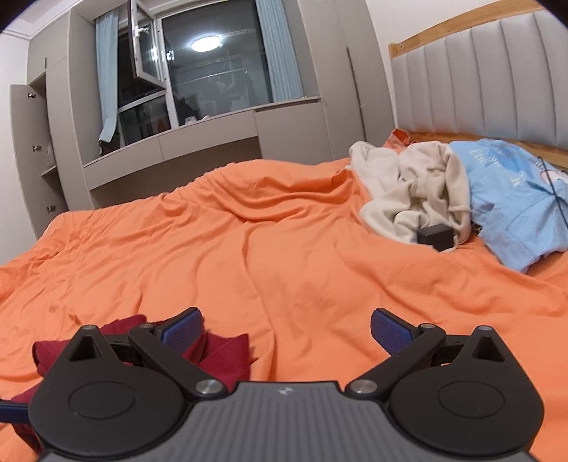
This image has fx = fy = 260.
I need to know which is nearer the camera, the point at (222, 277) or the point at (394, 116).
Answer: point at (222, 277)
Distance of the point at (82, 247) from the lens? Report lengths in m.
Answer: 0.885
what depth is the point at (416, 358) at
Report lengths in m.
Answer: 0.067
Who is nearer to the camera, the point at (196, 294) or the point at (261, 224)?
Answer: point at (196, 294)
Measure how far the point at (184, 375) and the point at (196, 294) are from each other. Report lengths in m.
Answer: 0.408
